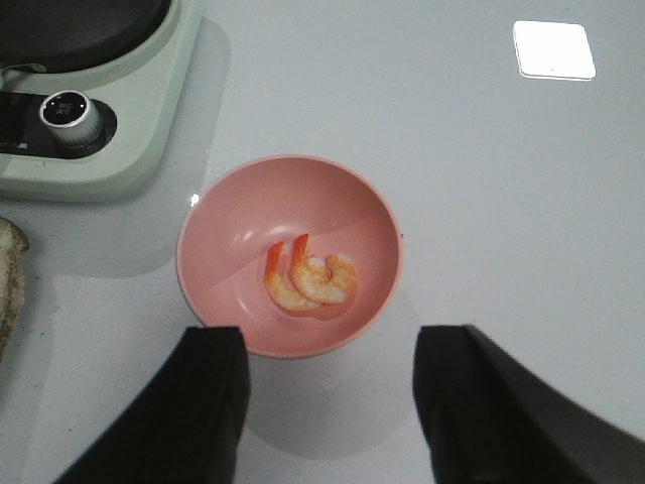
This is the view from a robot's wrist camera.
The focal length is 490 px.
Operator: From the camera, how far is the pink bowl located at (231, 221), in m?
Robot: 0.339m
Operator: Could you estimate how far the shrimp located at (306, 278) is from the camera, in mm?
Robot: 333mm
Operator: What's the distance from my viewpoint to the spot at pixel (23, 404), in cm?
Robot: 31.1cm
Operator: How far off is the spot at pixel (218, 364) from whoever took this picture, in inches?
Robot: 3.7in
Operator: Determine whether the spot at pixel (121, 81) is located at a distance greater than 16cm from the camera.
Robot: Yes
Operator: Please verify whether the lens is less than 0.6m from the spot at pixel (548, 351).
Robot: Yes
